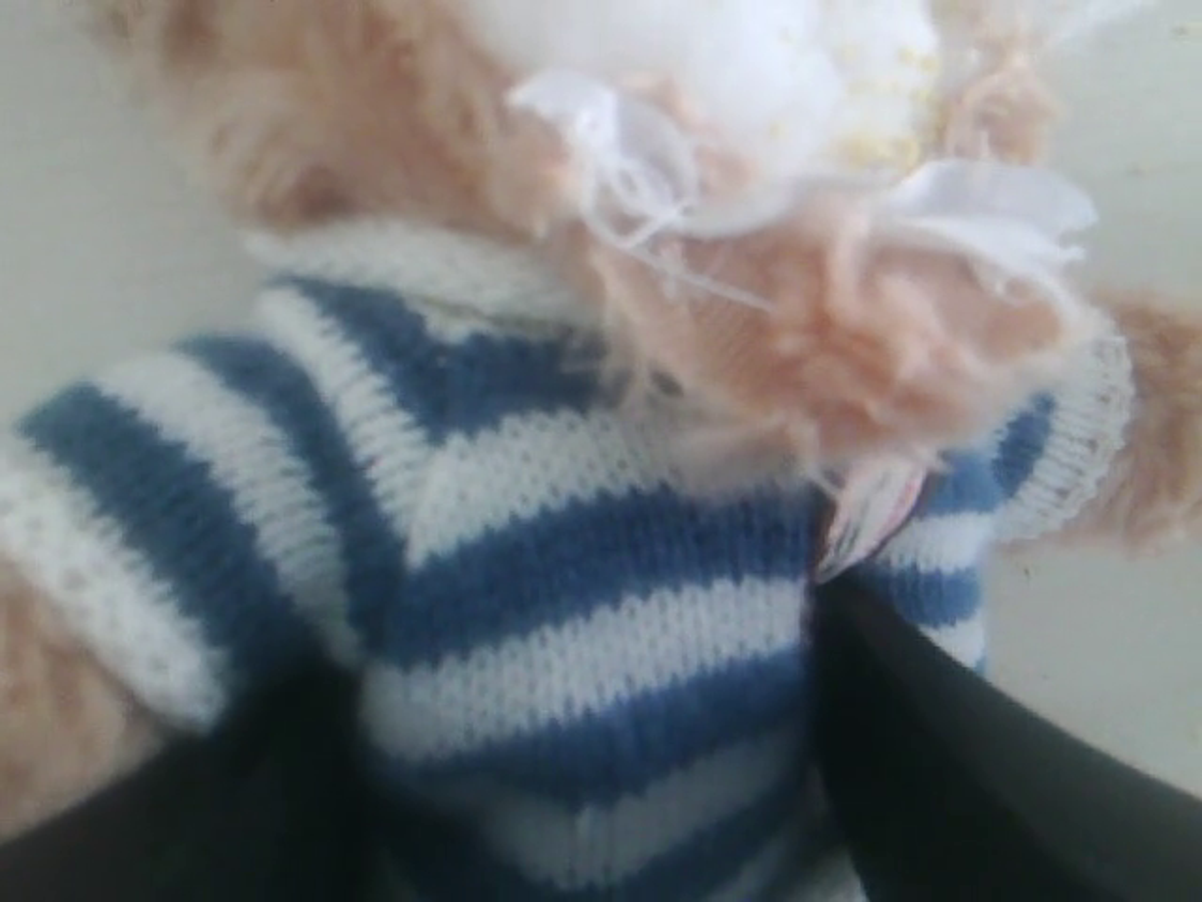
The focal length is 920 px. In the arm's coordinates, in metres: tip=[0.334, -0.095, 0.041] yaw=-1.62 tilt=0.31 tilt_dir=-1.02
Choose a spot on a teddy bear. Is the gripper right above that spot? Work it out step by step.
Teddy bear: at (447, 433)
Spot straight below the gripper: (610, 655)
Offset right in the image ≈ -0.023 m
Offset up in the image ≈ 0.035 m
Image right, in the arm's axes = (cos(yaw), sin(yaw)) = (cos(-1.62), sin(-1.62)) = (-0.049, -0.999)
Image up, in the arm's axes = (-sin(yaw), cos(yaw)) = (0.999, -0.049)
Move = offset right × image right + offset up × image up = -0.023 × (-0.049, -0.999) + 0.035 × (0.999, -0.049) = (0.036, 0.021) m
Target = tip + move = (0.334, -0.095) + (0.036, 0.021) = (0.370, -0.074) m
Length of the move = √(0.036² + 0.021²) = 0.042 m
Lined up (within 0.02 m)? 0.042 ≥ 0.02, so no
